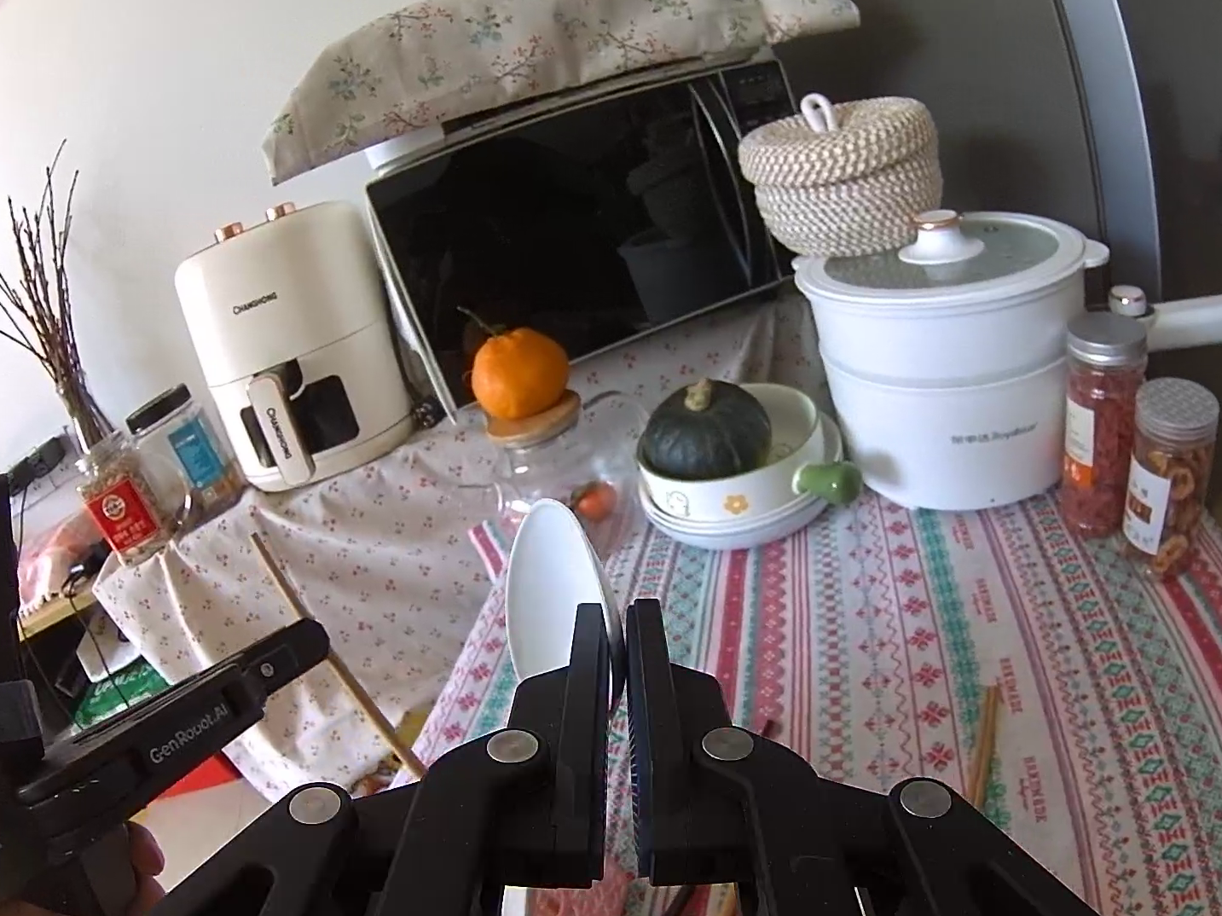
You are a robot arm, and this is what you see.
Question: Which of the white cooker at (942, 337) or the green squash could be slid left, as the camera sees it, without getting any closer to the other?
Answer: the green squash

Question: Which direction, as seen by the camera, would carry the green squash away from the white cooker rather than toward it: right or left?
Answer: left

